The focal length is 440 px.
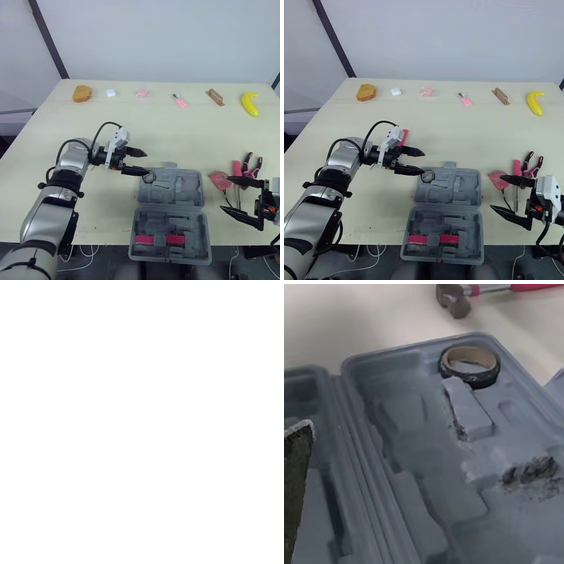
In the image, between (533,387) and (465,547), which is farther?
(533,387)

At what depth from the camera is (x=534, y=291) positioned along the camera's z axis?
17.51 inches

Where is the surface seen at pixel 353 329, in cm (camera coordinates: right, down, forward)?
(-6.2, -8.3, 38.8)

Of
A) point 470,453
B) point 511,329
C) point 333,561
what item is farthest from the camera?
point 511,329

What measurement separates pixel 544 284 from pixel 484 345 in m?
0.161

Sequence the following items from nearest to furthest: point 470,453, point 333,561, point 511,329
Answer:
point 333,561, point 470,453, point 511,329

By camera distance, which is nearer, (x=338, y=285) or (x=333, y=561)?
(x=333, y=561)

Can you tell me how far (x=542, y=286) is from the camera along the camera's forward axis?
0.440 metres

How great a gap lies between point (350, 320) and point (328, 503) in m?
0.218

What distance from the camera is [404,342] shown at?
0.371 meters

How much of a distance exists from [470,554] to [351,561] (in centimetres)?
5.9

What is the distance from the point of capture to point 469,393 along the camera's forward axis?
0.956 ft

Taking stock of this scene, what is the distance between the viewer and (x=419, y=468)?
0.263 metres

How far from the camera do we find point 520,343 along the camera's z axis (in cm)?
37.3

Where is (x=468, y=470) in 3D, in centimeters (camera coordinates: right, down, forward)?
(2.6, 2.7, 25.3)

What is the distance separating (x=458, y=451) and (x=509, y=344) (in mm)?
142

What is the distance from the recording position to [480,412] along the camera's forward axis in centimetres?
27.8

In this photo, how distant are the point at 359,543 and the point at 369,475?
41 mm

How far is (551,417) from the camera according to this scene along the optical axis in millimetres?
276

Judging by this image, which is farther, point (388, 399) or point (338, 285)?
point (338, 285)

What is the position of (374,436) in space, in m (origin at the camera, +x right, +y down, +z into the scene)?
(-0.029, 0.008, 0.263)

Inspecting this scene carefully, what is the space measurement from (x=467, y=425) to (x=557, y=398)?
64mm

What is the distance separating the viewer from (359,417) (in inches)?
10.72
